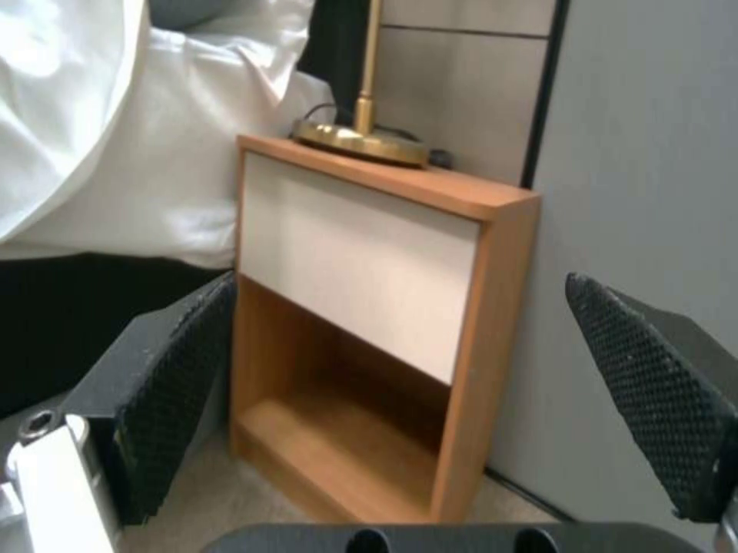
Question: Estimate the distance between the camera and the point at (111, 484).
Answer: About 2.8 inches

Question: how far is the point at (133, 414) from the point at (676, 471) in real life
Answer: About 4.4 inches

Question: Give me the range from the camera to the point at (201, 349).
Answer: About 3.8 inches

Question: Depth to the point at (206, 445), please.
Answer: About 26.3 inches

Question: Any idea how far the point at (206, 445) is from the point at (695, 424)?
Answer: About 28.4 inches

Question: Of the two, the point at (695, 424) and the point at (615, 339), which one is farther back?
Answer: The point at (615, 339)

